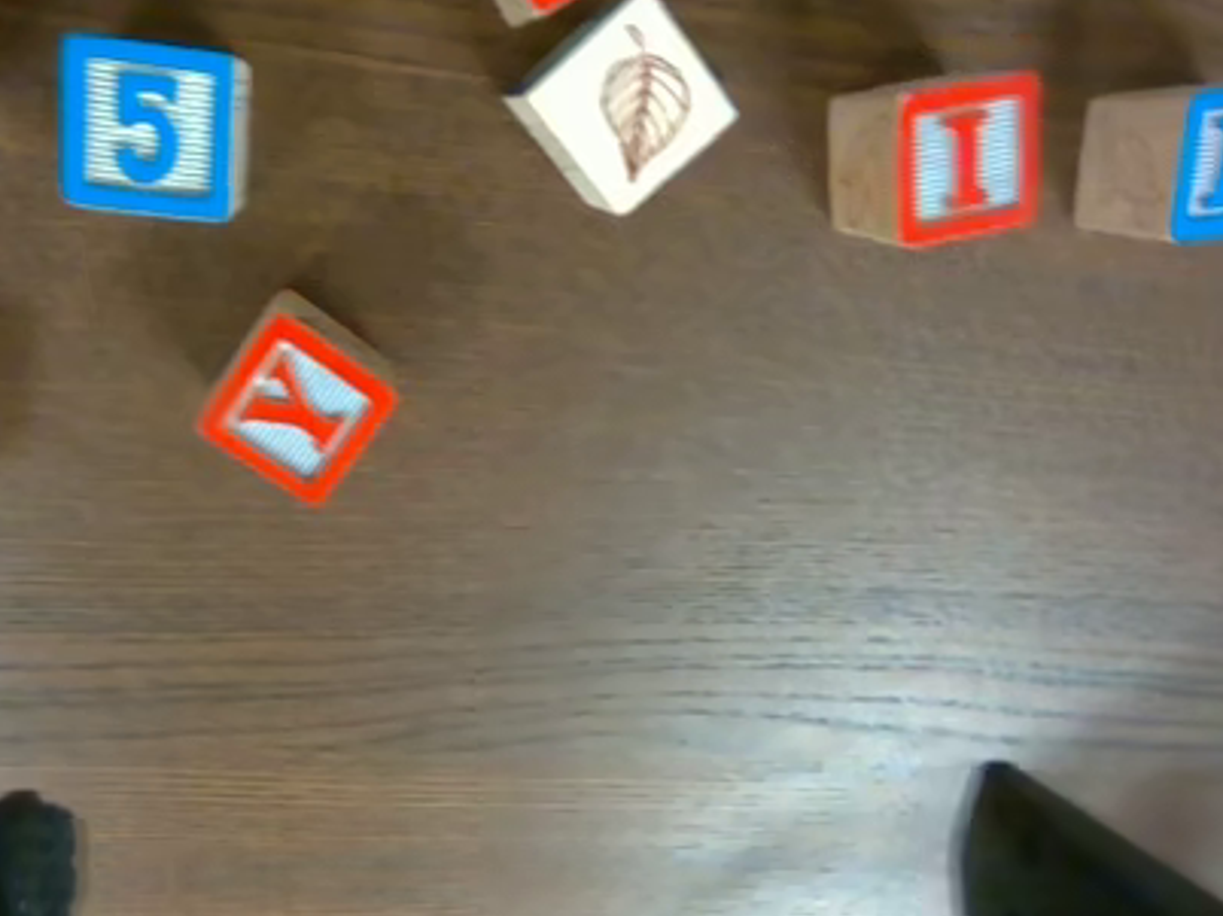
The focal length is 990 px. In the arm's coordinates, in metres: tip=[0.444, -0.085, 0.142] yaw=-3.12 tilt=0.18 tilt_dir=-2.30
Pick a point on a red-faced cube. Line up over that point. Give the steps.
Red-faced cube: at (296, 412)
Where the gripper would land: (403, 434)
Offset right in the picture ≈ -0.023 m
Offset up in the picture ≈ 0.013 m
Picture right, in the arm's axes = (cos(yaw), sin(yaw)) = (cos(-3.12), sin(-3.12)) = (-1.000, -0.022)
Picture up, in the arm's axes = (-sin(yaw), cos(yaw)) = (0.022, -1.000)
Move = offset right × picture right + offset up × picture up = -0.023 × (-1.000, -0.022) + 0.013 × (0.022, -1.000) = (0.023, -0.012) m
Target = tip + move = (0.444, -0.085) + (0.023, -0.012) = (0.467, -0.097) m
Distance to move = √(0.023² + (-0.012)²) = 0.026 m
Lined up to begin with (within 0.02 m)? 0.026 ≥ 0.02, so no
